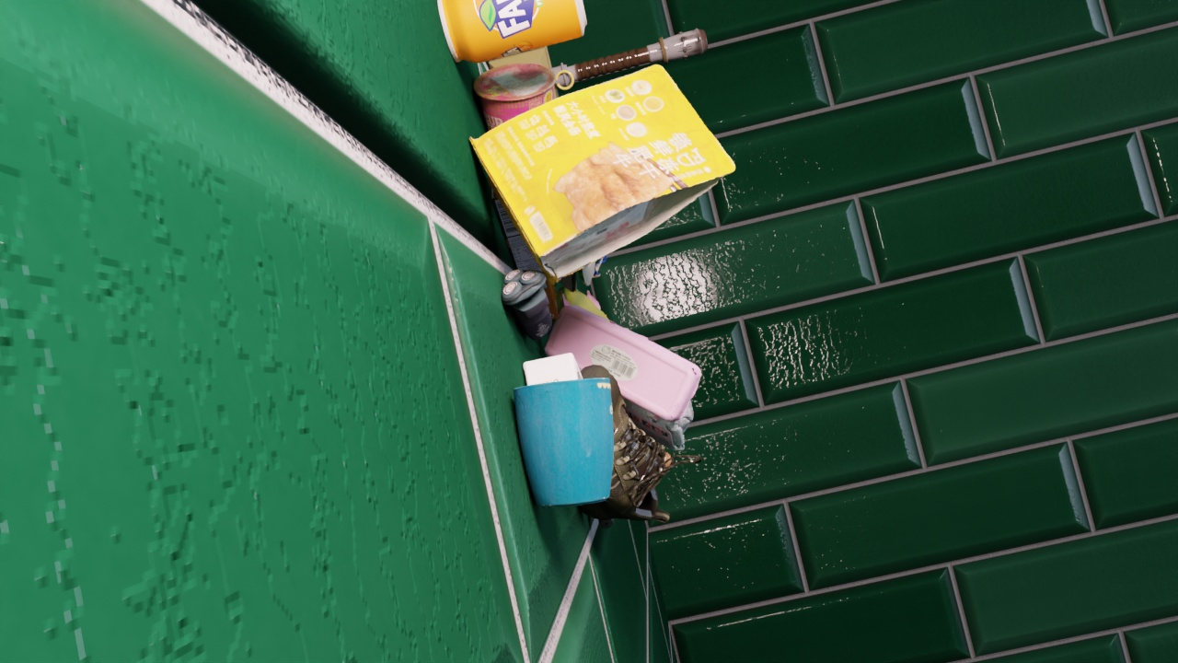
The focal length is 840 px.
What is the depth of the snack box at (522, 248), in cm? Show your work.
Edge pixels: (493, 188), (554, 318)
Actual span ≈ 17.2 cm
Apparent span = sqrt((554 - 493)^2 + (318 - 188)^2) = 144 px
Distance = focal length * actual span / apparent span = 840 * 17.2 / 144 = 100.3 cm
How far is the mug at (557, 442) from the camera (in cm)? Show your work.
Edge pixels: (563, 381), (563, 506)
Actual span ≈ 11.0 cm
Apparent span = 506 - 381 = 125 px
Distance = focal length * actual span / apparent span = 840 * 11.0 / 125 = 73.9 cm
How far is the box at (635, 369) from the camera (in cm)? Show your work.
Edge pixels: (549, 334), (693, 411)
Actual span ≈ 20.0 cm
Apparent span = sqrt((693 - 549)^2 + (411 - 334)^2) = 163 px
Distance = focal length * actual span / apparent span = 840 * 20.0 / 163 = 103.1 cm
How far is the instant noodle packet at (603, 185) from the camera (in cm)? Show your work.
Edge pixels: (509, 215), (695, 110)
Actual span ≈ 21.8 cm
Apparent span = sqrt((695 - 509)^2 + (215 - 110)^2) = 214 px
Distance = focal length * actual span / apparent span = 840 * 21.8 / 214 = 85.6 cm
